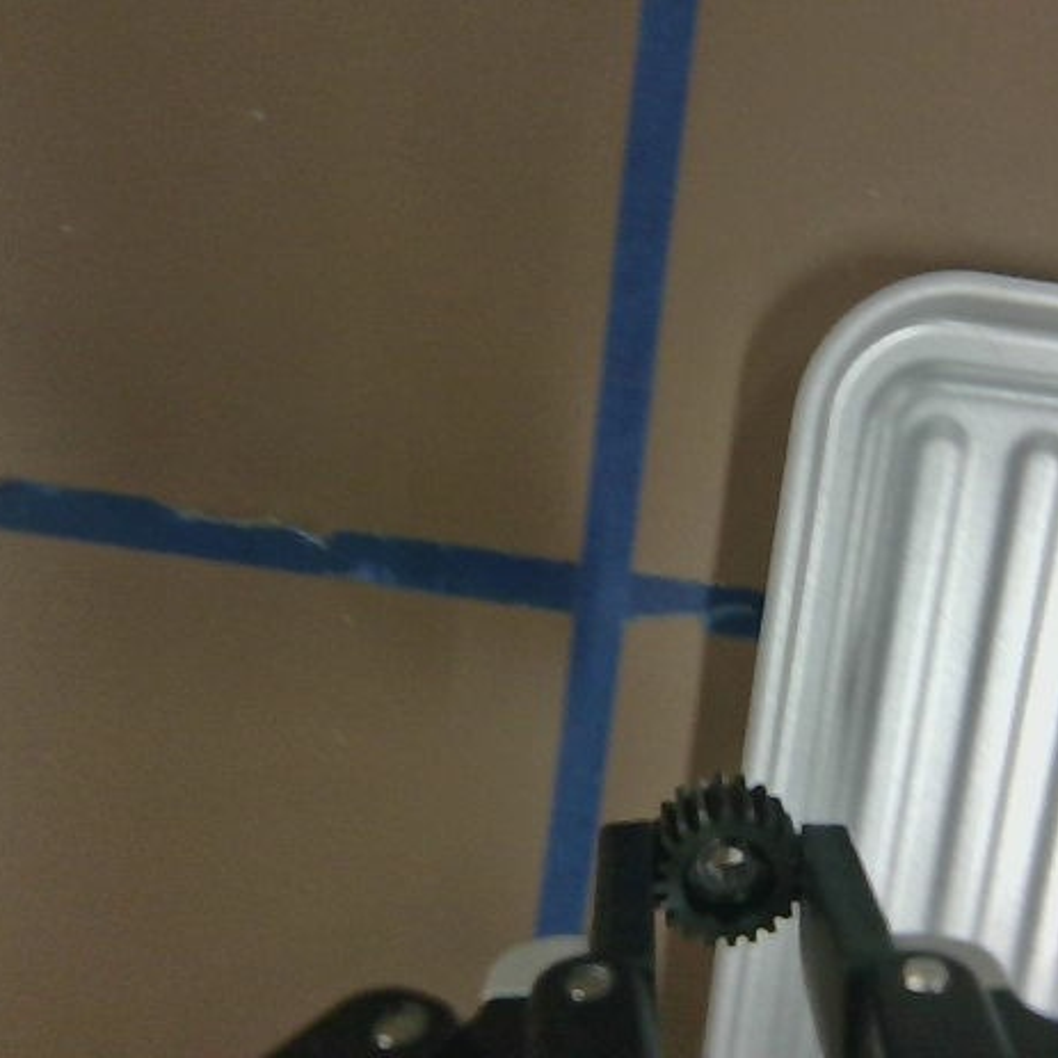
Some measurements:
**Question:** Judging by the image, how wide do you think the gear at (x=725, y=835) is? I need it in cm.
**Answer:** 1.9

